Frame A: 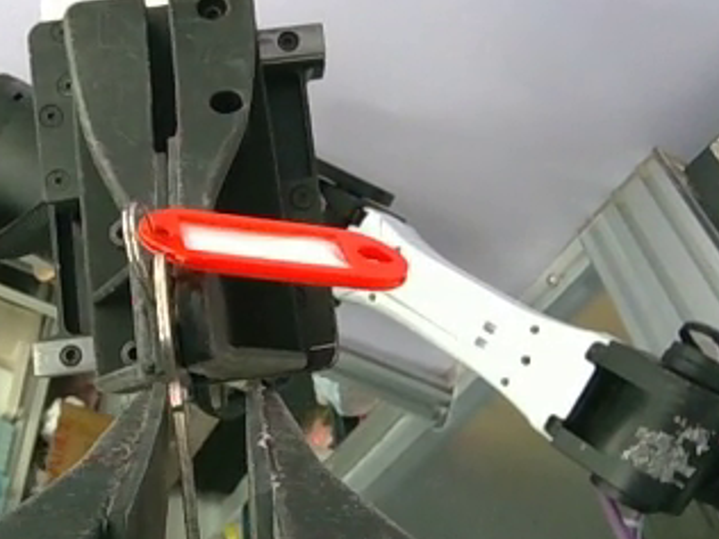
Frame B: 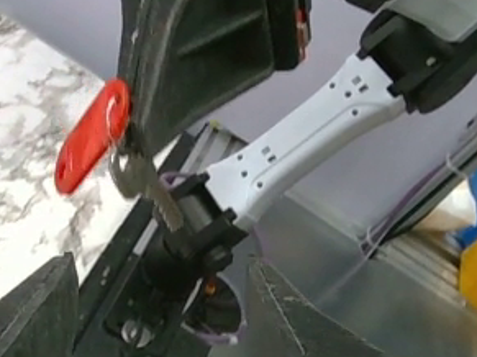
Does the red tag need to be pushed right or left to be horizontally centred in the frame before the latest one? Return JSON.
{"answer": "right"}
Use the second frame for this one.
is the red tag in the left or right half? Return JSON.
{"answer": "left"}
